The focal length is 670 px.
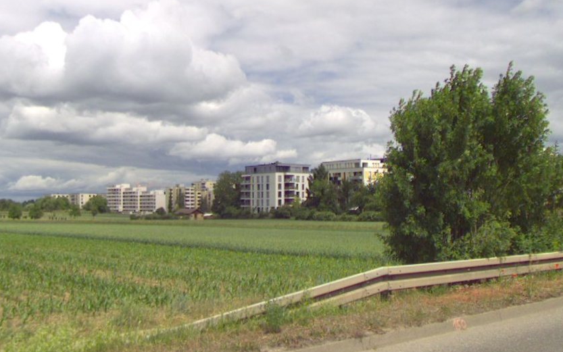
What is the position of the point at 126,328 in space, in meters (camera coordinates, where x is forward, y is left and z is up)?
(13.64, 3.24, -3.08)

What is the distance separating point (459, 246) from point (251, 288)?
1055 cm

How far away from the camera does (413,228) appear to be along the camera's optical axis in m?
10.7

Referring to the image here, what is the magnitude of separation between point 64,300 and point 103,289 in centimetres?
130

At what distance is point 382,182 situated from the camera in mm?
11379

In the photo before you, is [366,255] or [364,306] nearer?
[364,306]

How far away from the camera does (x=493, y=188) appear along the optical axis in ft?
45.0

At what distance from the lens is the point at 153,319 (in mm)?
14422

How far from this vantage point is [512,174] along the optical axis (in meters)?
11.7

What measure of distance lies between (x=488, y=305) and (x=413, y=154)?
9.13 feet

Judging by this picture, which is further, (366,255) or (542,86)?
(366,255)

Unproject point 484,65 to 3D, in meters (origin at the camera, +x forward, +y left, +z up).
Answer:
(10.93, -3.12, 1.63)

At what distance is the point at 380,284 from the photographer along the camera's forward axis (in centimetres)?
889

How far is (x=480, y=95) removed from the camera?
10.8 metres

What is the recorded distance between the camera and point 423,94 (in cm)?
1227

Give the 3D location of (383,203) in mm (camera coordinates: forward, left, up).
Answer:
(11053, -1622, -426)

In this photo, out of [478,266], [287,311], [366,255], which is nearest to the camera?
[287,311]

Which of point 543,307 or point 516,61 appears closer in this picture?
point 543,307

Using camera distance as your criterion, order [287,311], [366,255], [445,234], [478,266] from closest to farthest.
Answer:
[287,311]
[478,266]
[445,234]
[366,255]

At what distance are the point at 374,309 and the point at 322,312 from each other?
0.78 metres

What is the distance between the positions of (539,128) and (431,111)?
79.9 inches

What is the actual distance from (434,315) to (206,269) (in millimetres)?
18696

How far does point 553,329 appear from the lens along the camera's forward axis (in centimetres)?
837
